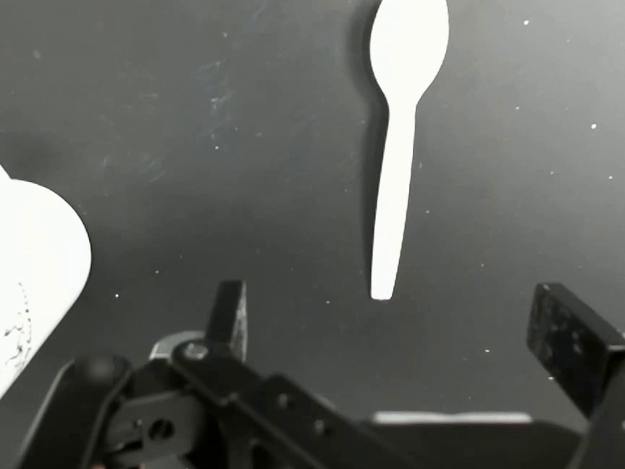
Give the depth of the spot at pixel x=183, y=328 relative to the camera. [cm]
It's 26.0 centimeters away.
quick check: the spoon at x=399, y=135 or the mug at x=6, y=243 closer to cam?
Looks like the mug.
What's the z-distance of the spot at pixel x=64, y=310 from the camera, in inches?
Roughly 8.8 inches from the viewpoint.
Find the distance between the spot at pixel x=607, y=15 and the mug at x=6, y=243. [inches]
It's about 10.2 inches.
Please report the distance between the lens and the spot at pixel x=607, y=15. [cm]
Roughly 23.6 centimeters.
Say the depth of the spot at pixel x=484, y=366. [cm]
It's about 27.5 centimeters away.
